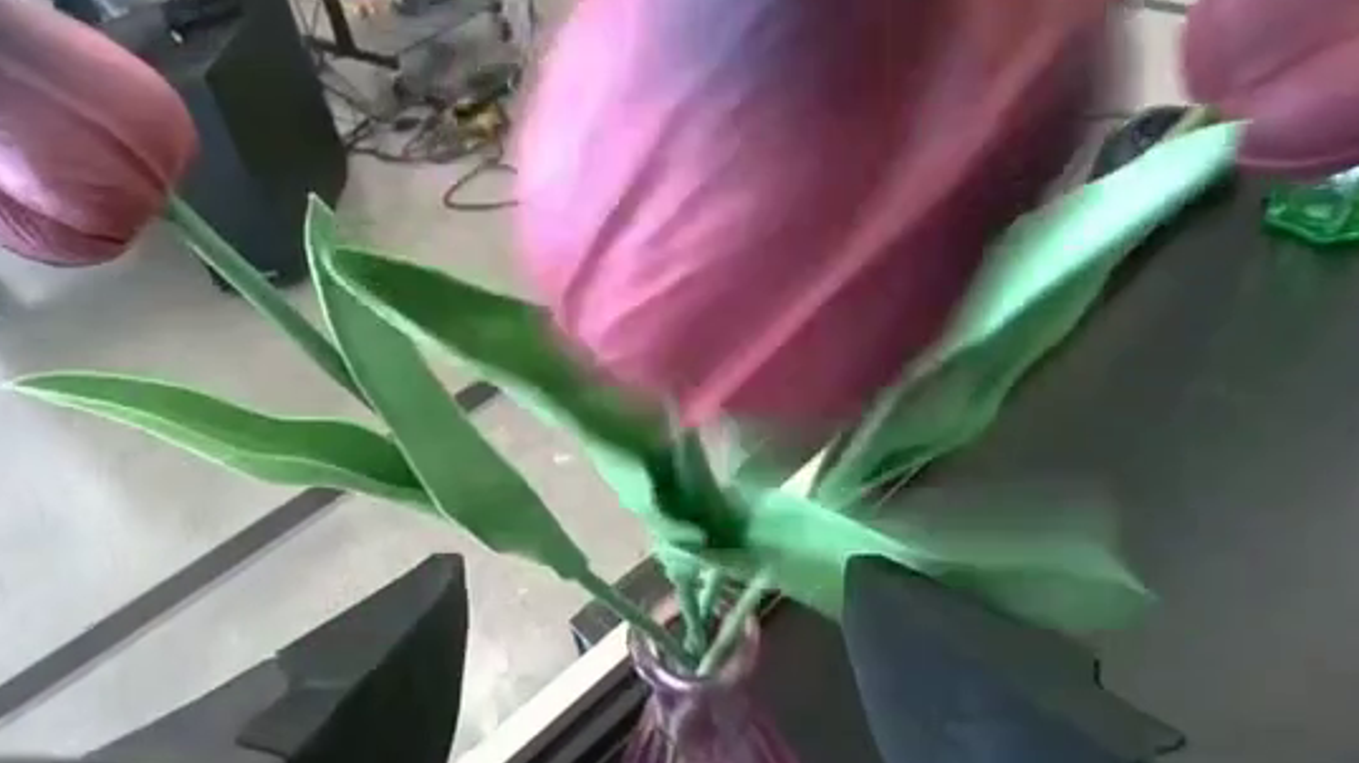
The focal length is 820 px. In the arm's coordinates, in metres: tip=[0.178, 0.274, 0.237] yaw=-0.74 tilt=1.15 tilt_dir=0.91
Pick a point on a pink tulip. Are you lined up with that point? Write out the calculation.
Pink tulip: pixel (1281, 36)
Going straight down, the gripper lands: below the image
Gap right in the image ≈ 0.101 m
Gap up in the image ≈ 0.065 m
Image right, in the arm's axes = (cos(yaw), sin(yaw)) = (cos(-0.74), sin(-0.74)) = (0.738, -0.674)
Image up, in the arm's axes = (-sin(yaw), cos(yaw)) = (0.674, 0.738)
Move = gap right × image right + gap up × image up = 0.101 × (0.738, -0.674) + 0.065 × (0.674, 0.738) = (0.118, -0.020) m
New position = tip + move = (0.178, 0.274) + (0.118, -0.020) = (0.296, 0.254) m
Length of the move = √(0.118² + (-0.020)²) = 0.120 m
Lined up (within 0.02 m)? 0.120 ≥ 0.02, so no
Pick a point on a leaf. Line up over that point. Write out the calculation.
Leaf: pixel (289, 450)
Going straight down, the gripper lands: below the image
Gap right in the image ≈ -0.073 m
Gap up in the image ≈ 0.050 m
Image right, in the arm's axes = (cos(yaw), sin(yaw)) = (cos(-0.74), sin(-0.74)) = (0.738, -0.674)
Image up, in the arm's axes = (-sin(yaw), cos(yaw)) = (0.674, 0.738)
Move = gap right × image right + gap up × image up = -0.073 × (0.738, -0.674) + 0.050 × (0.674, 0.738) = (-0.020, 0.086) m
New position = tip + move = (0.178, 0.274) + (-0.020, 0.086) = (0.158, 0.360) m
Length of the move = √((-0.020)² + 0.086²) = 0.088 m
Lined up to begin with (within 0.02 m)? 0.088 ≥ 0.02, so no
